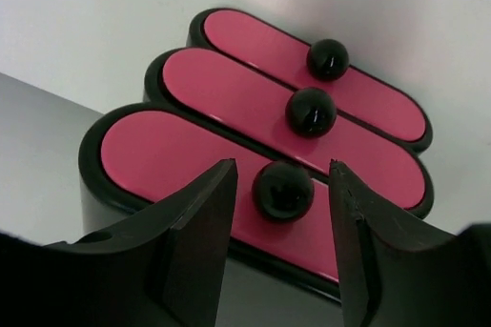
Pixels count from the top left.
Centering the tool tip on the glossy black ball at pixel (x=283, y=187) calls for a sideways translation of 0.001 metres right.
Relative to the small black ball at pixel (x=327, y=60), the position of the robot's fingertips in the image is lower.
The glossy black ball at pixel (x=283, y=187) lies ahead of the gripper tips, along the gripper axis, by 0.008 metres.
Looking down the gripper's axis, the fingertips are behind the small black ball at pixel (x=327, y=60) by 0.115 metres.
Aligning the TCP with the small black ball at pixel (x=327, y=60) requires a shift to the right.
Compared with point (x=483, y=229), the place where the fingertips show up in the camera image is higher.
